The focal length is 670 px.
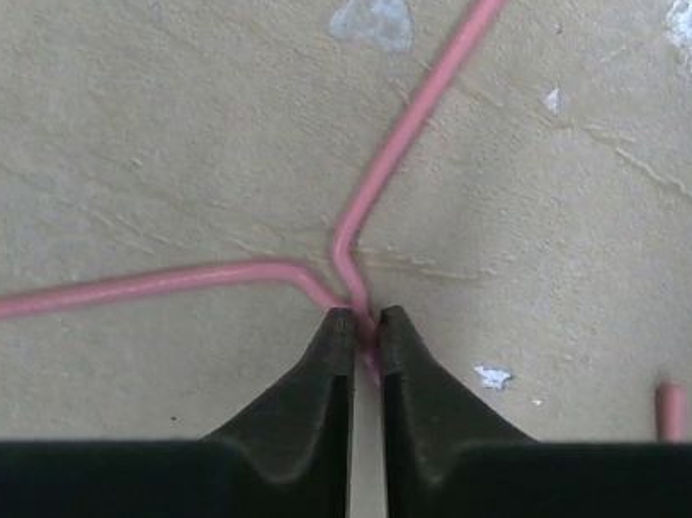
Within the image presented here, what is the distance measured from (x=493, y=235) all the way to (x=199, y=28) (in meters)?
0.078

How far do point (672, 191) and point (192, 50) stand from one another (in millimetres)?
109

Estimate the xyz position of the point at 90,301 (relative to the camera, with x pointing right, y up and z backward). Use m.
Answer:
(-0.058, -0.010, -0.155)

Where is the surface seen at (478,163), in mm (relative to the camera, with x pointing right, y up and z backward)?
(29, 21, -146)

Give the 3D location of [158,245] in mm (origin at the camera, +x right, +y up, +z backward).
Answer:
(-42, 3, -152)

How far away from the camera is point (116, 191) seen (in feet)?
0.491

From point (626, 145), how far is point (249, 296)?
0.091 meters

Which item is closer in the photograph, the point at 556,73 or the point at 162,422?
the point at 556,73

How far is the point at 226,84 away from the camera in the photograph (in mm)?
144

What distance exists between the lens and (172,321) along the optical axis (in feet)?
0.511

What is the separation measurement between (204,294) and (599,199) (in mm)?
91

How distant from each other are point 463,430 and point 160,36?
10.6 cm

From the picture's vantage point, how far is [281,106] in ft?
0.474

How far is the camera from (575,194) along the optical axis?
0.480 ft

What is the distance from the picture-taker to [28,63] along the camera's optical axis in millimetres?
144

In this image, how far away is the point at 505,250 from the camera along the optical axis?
0.491 ft

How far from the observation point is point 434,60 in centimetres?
14.1

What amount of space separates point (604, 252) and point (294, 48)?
82mm

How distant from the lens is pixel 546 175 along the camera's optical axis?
0.478ft
